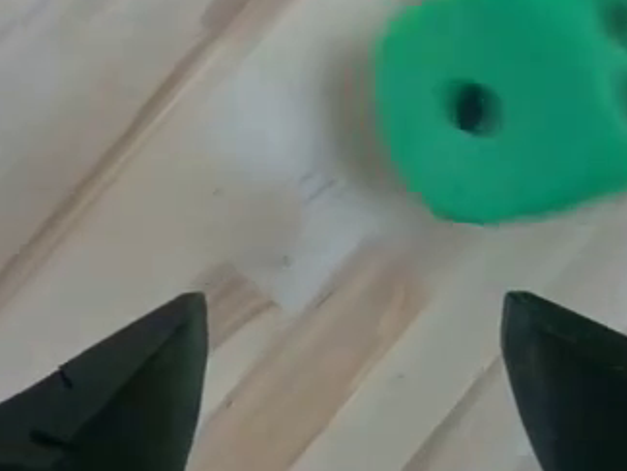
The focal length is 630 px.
Tell me which of the green die seen at (x=525, y=84) and the point at (x=428, y=328) is more distant from the lens. Answer in a sentence.
It would be the point at (x=428, y=328).

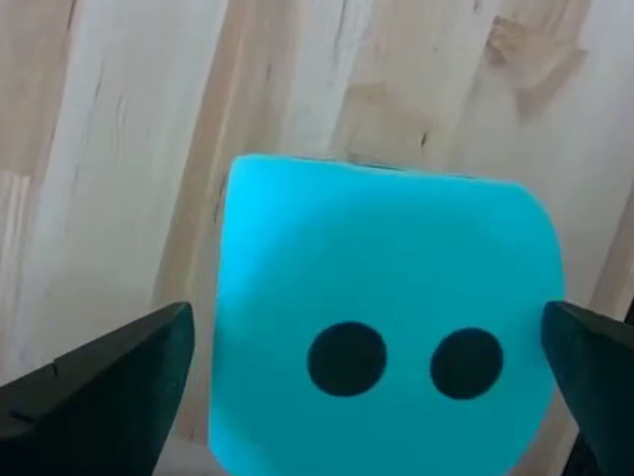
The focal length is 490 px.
Tell me which of the green die seen at (x=384, y=306) and the point at (x=569, y=98) is more distant from the lens. Answer in a sentence.
It would be the point at (x=569, y=98).

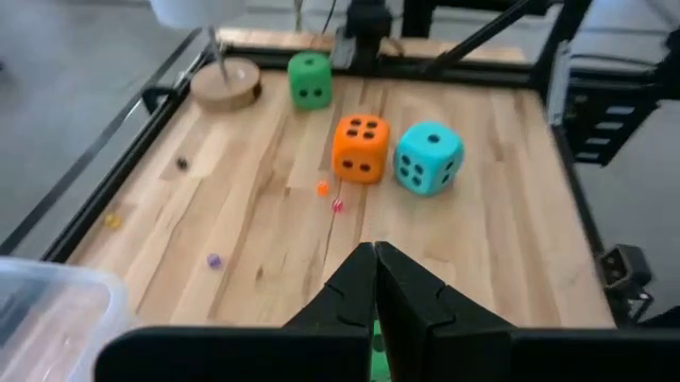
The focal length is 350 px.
Tell me which of the green die seen at (x=310, y=79) and the point at (x=27, y=135) is more distant from the lens. Answer in a sentence.
It would be the point at (x=27, y=135).

